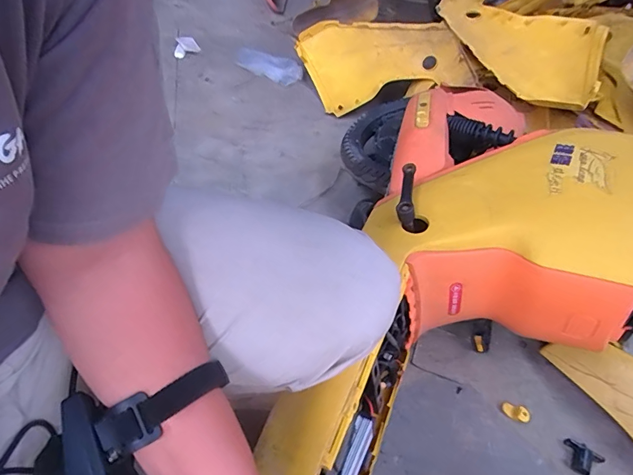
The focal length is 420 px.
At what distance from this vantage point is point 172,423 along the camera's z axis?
0.983 ft

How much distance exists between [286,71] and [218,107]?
0.289 metres

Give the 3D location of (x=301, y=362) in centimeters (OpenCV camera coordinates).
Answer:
(-1.3, 10.9, 36.5)

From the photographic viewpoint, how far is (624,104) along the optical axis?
1.031 meters

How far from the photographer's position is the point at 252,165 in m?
1.196

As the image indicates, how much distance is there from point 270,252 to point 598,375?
0.714 metres

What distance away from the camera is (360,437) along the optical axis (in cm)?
63.0

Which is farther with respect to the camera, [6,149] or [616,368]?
[616,368]

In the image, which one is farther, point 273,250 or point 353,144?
point 353,144

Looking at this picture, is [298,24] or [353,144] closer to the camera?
[353,144]

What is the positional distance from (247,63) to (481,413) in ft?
4.391

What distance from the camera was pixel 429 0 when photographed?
1.760 metres

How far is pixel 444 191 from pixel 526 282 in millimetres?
197

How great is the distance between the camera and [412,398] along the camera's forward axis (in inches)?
31.26

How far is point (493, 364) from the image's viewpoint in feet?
2.759

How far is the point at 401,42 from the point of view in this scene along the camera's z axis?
1293mm

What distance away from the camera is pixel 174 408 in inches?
11.95

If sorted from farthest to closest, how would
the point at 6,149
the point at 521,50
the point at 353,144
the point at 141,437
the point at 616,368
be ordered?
the point at 521,50
the point at 353,144
the point at 616,368
the point at 141,437
the point at 6,149

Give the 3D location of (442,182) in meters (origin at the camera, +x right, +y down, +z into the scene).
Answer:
(0.226, -0.099, 0.747)

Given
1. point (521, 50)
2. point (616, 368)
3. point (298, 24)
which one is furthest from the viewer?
point (298, 24)

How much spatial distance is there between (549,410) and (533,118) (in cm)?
72.2

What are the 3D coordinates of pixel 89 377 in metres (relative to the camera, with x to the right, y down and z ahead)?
(-0.173, 0.107, 0.318)

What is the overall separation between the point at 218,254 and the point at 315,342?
0.364 feet
